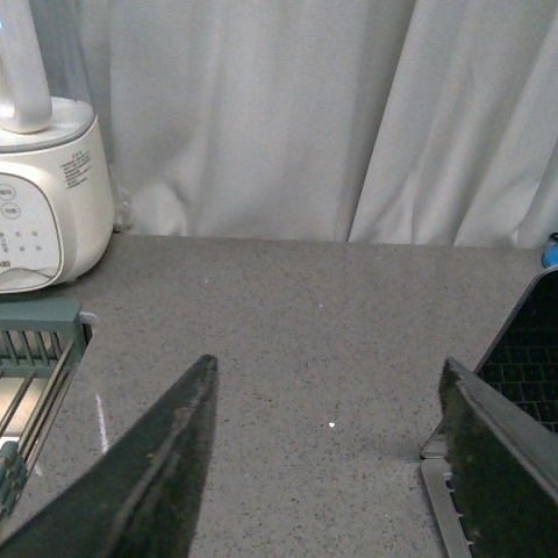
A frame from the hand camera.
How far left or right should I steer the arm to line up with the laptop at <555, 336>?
Right: 14 centimeters.

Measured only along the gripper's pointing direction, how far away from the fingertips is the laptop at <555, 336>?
13 centimeters.

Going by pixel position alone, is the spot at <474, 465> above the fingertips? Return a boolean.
False.

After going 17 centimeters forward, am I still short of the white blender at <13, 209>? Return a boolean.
True

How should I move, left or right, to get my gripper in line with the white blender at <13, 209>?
Left.

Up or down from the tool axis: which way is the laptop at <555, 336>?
Down.

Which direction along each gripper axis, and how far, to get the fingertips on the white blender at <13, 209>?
Left: 27 centimeters, down: 9 centimeters, forward: 34 centimeters.

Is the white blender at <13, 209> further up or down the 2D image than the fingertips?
Up.

